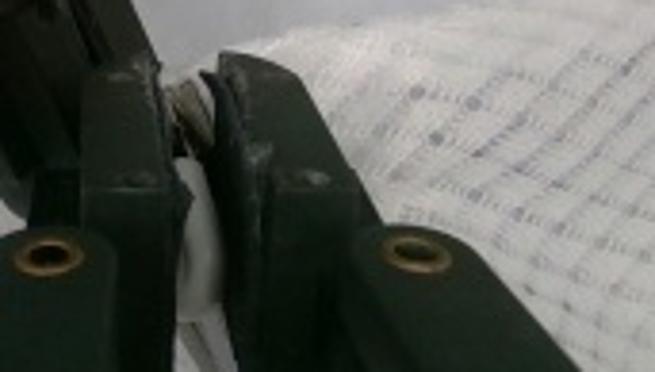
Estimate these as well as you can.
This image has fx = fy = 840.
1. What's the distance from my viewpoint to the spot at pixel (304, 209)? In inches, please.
Approximately 2.9 inches.
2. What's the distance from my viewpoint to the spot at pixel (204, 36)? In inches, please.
Approximately 6.3 inches.
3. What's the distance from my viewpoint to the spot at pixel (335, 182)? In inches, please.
Approximately 3.0 inches.
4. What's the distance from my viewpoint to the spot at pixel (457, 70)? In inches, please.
Approximately 6.3 inches.
